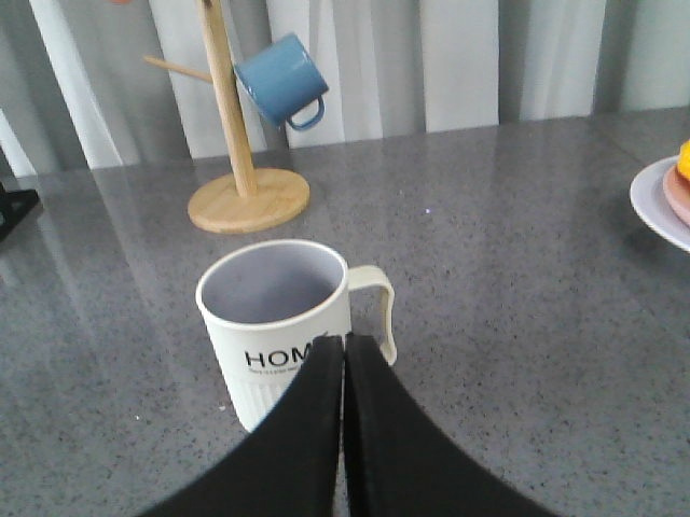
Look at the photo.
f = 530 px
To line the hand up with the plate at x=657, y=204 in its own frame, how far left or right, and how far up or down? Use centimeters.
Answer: Shift 25.2 centimetres right and 4.7 centimetres down.
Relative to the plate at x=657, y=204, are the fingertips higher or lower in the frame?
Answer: The fingertips are lower in the frame.
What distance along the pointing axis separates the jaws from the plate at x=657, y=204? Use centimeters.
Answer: It's 31.1 centimetres.
